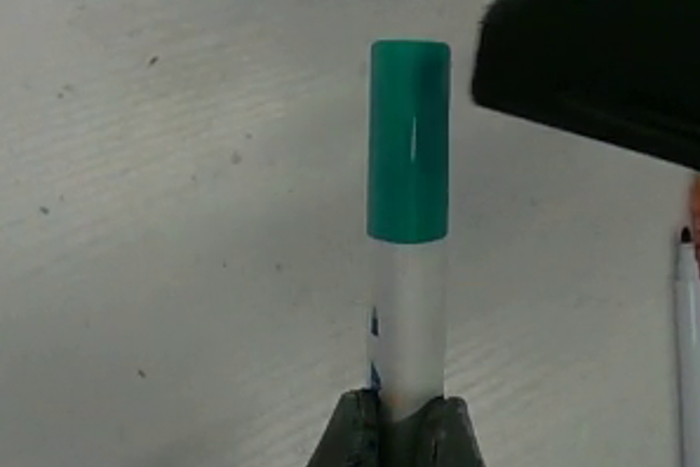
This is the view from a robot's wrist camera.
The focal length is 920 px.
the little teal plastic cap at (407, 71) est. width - 1.2 cm
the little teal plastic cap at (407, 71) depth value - 13.3 cm
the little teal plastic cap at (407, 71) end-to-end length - 2.9 cm
